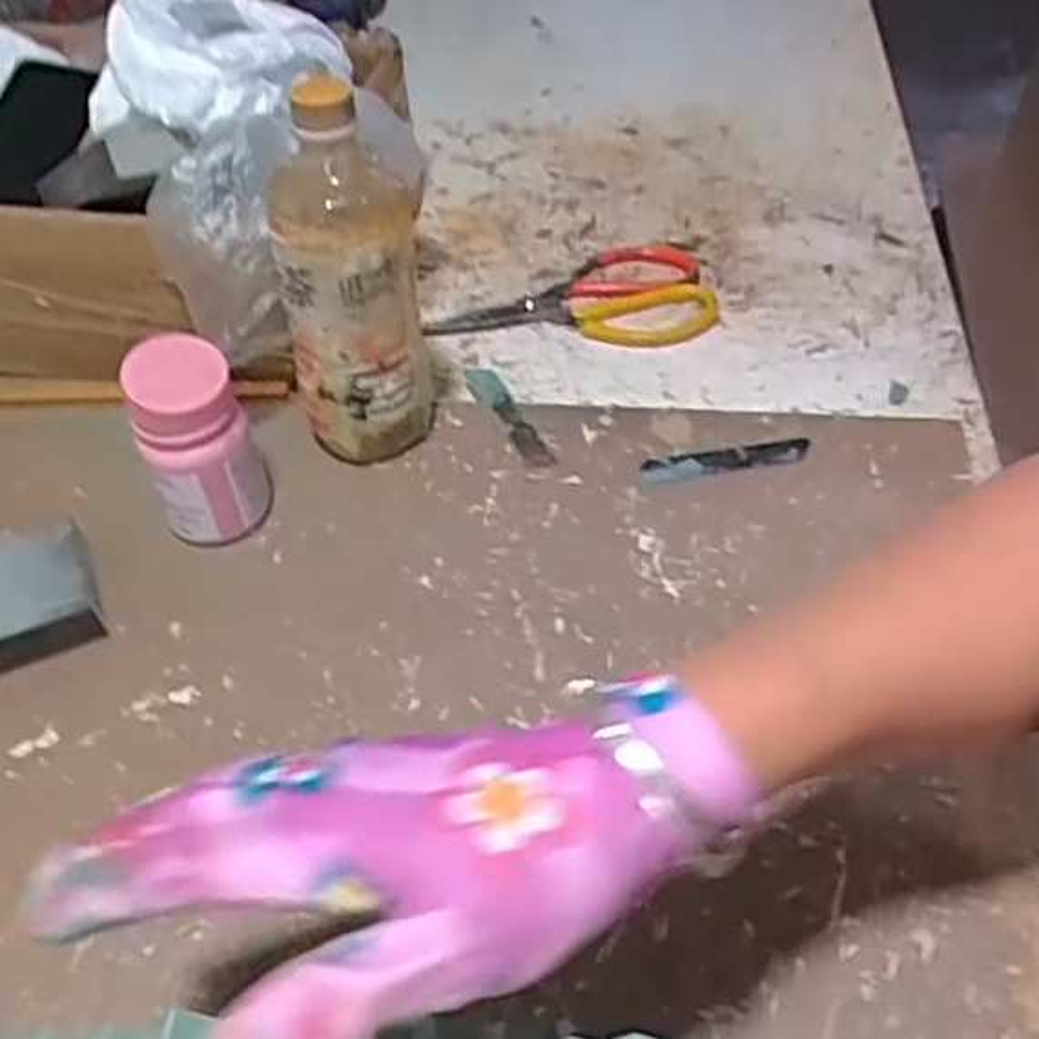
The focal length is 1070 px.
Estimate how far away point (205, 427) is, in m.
0.524
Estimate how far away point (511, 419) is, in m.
0.628
